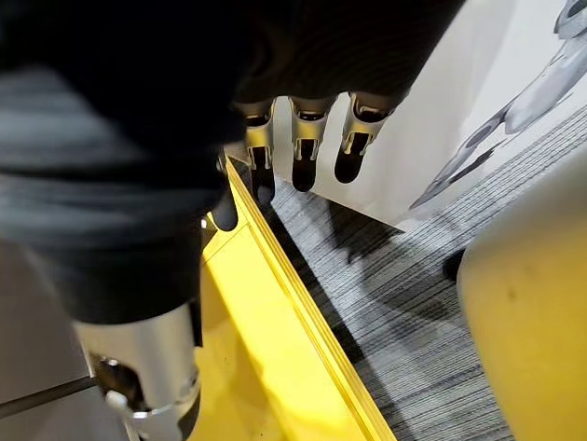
[INFO] direct distance the spot at pixel (519, 268)–the grey floor seen at (406, 306): 16.5 in.
[INFO] the grey floor seen at (406, 306) depth from viewpoint: 20.9 in.
[INFO] measured depth of the spot at pixel (497, 140): 13.5 in.
[INFO] depth at the spot at pixel (185, 289): 2.6 in.
[INFO] depth of the spot at pixel (323, 55): 2.4 in.
[INFO] the spot at pixel (519, 268)-the spot at pixel (290, 266) closer to camera: The spot at pixel (519, 268).
[INFO] the spot at pixel (458, 171) depth: 14.7 in.
